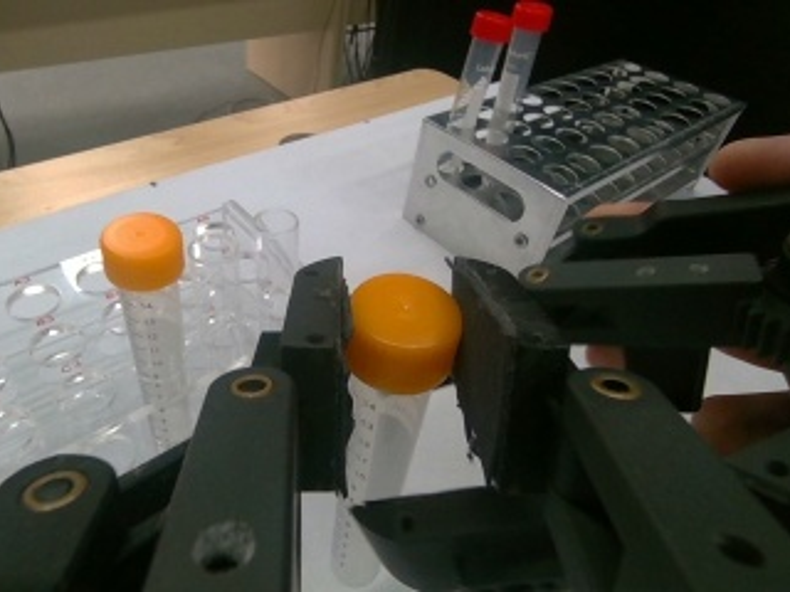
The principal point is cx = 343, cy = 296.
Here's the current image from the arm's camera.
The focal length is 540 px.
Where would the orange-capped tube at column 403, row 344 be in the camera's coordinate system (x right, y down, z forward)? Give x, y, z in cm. 1.0, 0.8, 8.8
